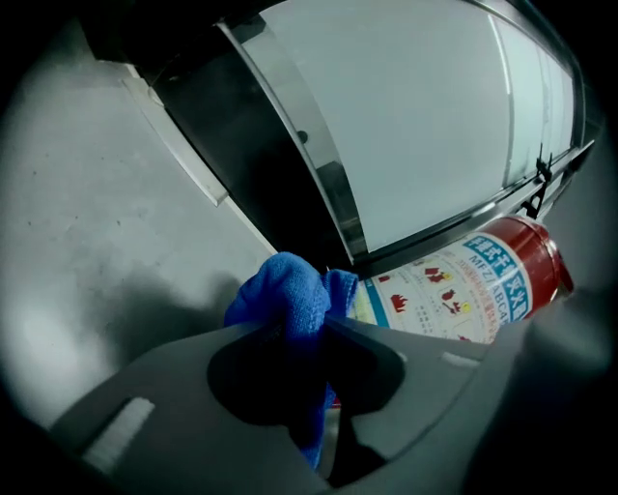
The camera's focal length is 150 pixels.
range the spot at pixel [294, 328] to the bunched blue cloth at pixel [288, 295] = 2 centimeters.
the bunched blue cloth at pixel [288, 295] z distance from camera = 9 centimeters.
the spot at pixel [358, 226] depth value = 35 centimeters.
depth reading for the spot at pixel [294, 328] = 8 centimeters.
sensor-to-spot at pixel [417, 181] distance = 26 centimeters.
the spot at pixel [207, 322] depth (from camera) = 14 centimeters.
